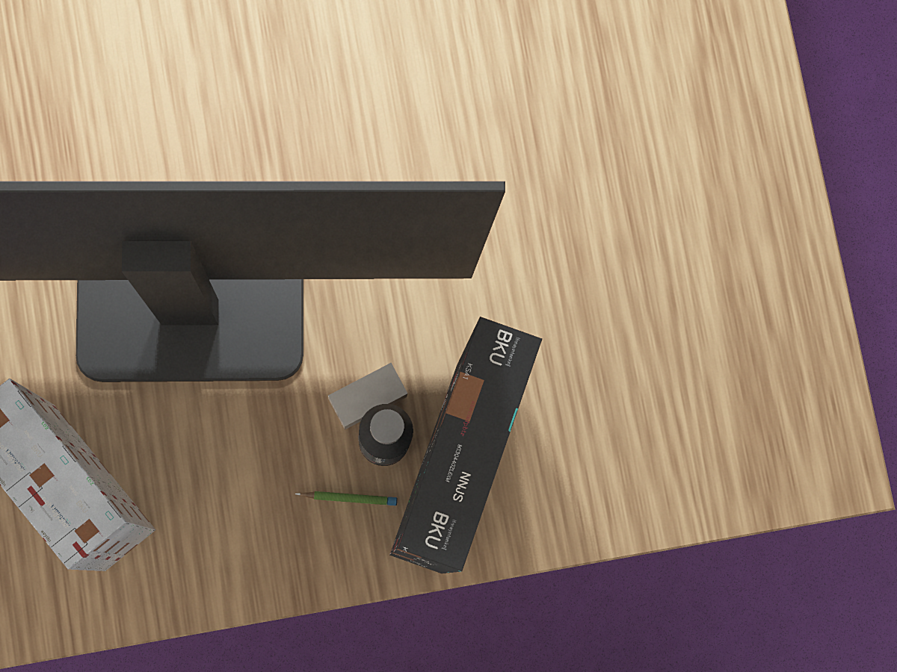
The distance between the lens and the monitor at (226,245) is one hundred thirty-one centimetres.
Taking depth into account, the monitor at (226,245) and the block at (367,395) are twenty-seven centimetres apart.
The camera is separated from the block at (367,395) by one hundred fifty-two centimetres.
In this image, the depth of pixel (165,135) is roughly one hundred fifty-eight centimetres.
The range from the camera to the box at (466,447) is one hundred twenty-six centimetres.
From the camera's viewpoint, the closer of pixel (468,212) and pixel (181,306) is pixel (468,212).
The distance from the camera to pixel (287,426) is one hundred fifty-five centimetres.
